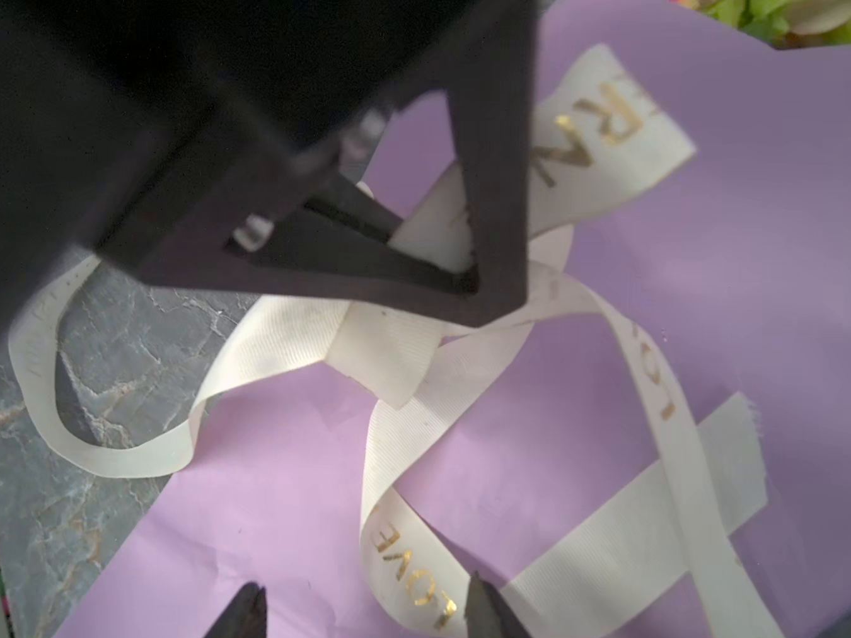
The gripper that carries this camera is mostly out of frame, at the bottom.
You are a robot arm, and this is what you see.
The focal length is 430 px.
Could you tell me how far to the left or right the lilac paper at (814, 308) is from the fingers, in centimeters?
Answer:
15.8 right
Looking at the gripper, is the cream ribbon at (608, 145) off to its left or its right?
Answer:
right
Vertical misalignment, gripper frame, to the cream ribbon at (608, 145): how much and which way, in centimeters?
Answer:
8.6 up
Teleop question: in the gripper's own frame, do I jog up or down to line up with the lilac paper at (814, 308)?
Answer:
up
